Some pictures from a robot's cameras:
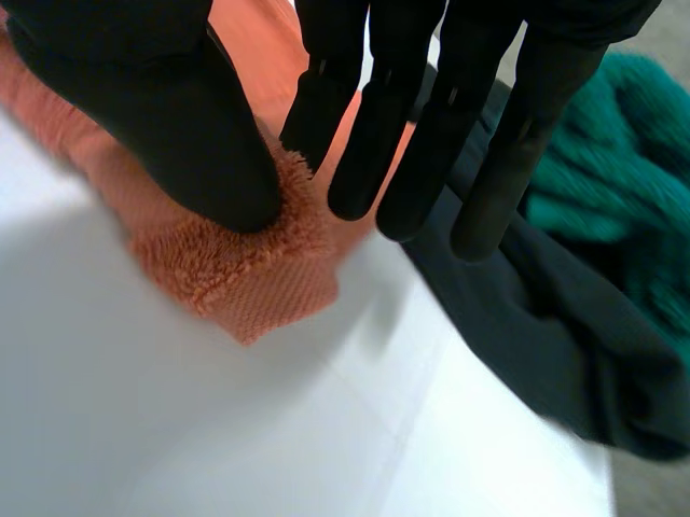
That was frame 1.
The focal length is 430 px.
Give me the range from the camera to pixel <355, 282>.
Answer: 0.181 meters
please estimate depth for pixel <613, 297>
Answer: 0.186 meters
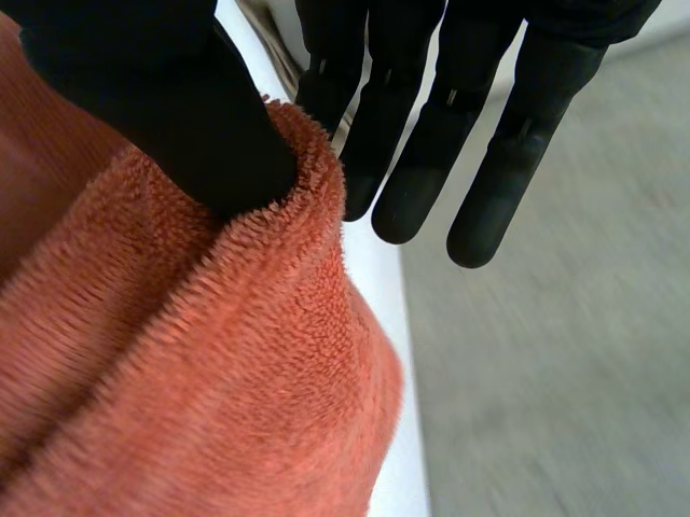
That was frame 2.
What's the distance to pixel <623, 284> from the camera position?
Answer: 0.603 meters
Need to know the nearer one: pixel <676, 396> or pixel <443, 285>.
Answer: pixel <676, 396>
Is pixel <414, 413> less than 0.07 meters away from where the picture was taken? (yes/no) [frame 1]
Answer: no
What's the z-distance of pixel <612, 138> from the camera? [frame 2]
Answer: 0.706 meters
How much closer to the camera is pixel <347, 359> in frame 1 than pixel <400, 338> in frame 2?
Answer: 0.492 meters
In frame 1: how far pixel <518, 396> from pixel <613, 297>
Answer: 0.065 meters
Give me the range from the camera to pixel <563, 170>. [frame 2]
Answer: 0.718 meters
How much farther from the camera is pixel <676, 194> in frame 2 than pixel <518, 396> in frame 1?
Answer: 0.418 meters
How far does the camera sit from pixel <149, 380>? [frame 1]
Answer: 0.108 meters
